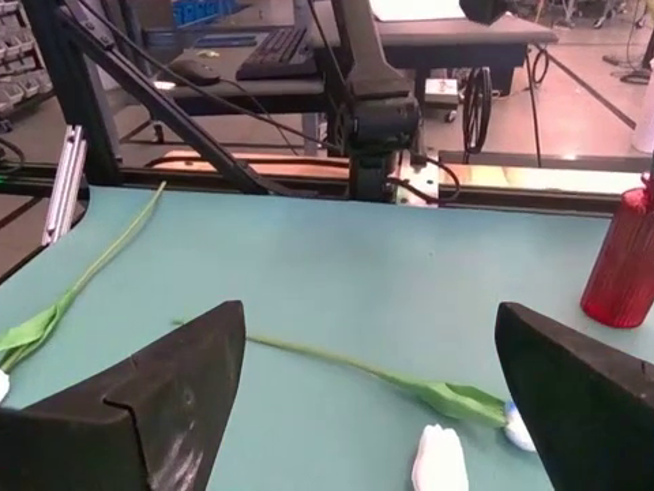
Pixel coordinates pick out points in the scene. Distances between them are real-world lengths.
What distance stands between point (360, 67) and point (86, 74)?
0.33 metres

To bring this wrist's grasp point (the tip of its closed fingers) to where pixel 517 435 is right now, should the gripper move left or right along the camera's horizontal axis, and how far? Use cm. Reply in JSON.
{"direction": "right", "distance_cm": 11.7}

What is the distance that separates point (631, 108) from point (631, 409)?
411.7cm

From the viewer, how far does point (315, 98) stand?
0.91 m

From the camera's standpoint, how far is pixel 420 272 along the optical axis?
1.491ft

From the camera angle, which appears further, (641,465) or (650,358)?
(650,358)

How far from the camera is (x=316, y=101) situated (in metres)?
0.92

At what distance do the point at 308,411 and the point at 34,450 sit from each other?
0.30 m

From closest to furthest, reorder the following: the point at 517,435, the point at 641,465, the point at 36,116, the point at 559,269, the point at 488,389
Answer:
the point at 641,465 < the point at 517,435 < the point at 488,389 < the point at 559,269 < the point at 36,116

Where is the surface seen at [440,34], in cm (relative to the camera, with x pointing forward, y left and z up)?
(85.8, -22.2, 41.0)

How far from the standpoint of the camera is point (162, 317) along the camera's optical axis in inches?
16.34

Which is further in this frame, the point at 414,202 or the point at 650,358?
the point at 414,202

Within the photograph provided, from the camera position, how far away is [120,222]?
1.797 ft

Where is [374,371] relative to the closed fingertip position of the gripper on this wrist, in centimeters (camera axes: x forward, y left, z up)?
(24.1, -2.6, -8.1)

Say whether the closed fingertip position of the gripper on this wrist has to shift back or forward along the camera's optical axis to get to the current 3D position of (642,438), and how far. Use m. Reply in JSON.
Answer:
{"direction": "back", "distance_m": 0.047}

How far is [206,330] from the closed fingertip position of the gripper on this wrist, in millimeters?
42

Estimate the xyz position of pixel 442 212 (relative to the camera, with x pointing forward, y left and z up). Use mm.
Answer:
(523, -136, 40)

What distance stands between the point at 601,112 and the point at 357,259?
380.7 centimetres

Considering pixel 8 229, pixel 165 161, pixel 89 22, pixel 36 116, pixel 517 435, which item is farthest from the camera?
pixel 36 116

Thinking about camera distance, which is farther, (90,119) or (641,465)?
(90,119)

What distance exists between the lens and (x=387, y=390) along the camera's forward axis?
337mm

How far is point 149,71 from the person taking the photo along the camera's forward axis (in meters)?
0.59

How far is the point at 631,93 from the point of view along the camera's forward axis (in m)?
3.57

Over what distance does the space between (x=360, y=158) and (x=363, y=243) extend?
0.10 meters

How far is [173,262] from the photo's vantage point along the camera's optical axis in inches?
19.10

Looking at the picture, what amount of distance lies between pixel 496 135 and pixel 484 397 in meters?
3.04

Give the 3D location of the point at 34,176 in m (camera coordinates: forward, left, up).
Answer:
(0.685, 0.453, 0.107)
